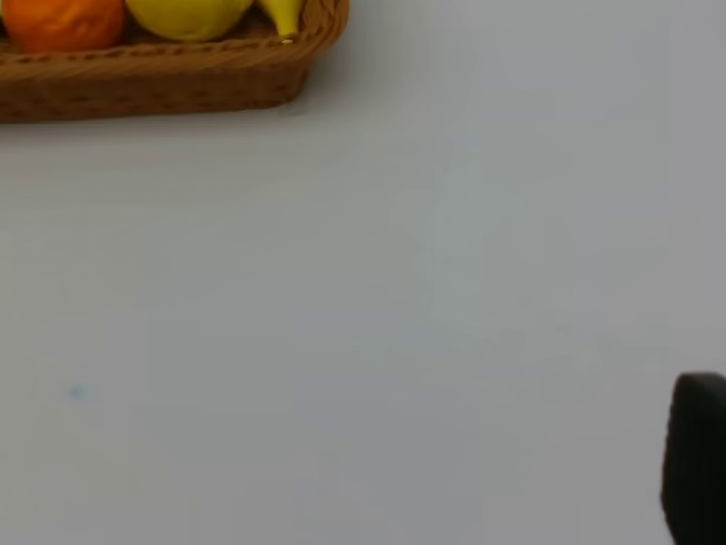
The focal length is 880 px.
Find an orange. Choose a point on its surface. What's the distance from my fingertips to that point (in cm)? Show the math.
Where the fingertips would meet: at (324, 425), depth ~ 12.0 cm
Orange: at (62, 3), depth ~ 53.8 cm
Forward = object depth - fingertip depth = 53.8 - 12.0 = 41.8 cm
Right of the fingertips ~ -14.2 cm
Down from the fingertips ~ -14.8 cm
Total distance = sqrt(forward**2 + right**2 + down**2) = sqrt(41.8**2 + (-14.2)**2 + (-14.8)**2) = 46.6 cm
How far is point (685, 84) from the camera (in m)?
0.537
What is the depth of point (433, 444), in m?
0.395
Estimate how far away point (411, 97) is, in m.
0.552
